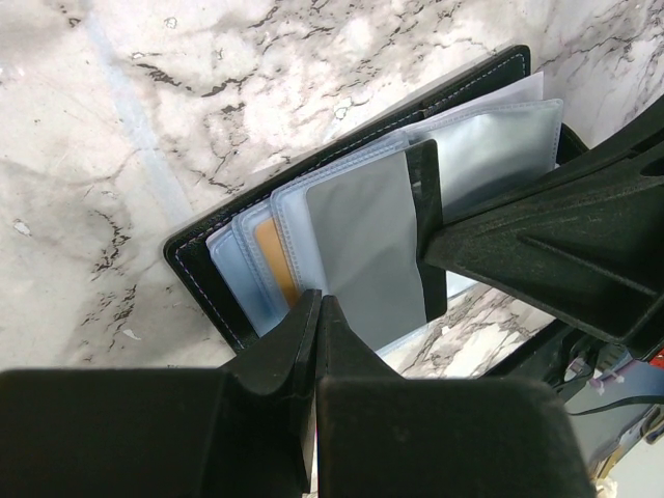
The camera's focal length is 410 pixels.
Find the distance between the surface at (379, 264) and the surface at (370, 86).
0.065 meters
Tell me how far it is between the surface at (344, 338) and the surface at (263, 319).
0.059 meters
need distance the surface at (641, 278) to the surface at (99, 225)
0.176 meters
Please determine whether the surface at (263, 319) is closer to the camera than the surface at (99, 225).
Nope
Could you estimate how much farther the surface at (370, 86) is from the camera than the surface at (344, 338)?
0.040 meters
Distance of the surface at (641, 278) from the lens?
0.140 meters
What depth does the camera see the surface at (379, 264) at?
0.160 meters
